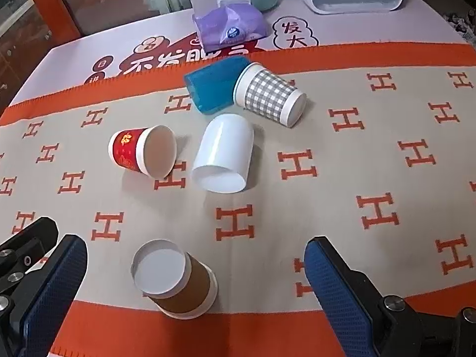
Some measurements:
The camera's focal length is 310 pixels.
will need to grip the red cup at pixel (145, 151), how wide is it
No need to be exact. About 64mm, judging by the image.
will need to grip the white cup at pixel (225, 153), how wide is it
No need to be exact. About 65mm, judging by the image.
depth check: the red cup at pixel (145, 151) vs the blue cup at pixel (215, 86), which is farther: The blue cup.
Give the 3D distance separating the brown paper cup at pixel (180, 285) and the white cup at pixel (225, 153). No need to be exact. That's roughly 167mm.
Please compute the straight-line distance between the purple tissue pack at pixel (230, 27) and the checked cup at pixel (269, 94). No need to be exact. About 248mm, straight-line.
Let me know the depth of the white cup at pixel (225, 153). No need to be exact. That's 360mm.
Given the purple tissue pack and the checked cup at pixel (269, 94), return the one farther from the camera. The purple tissue pack is farther.
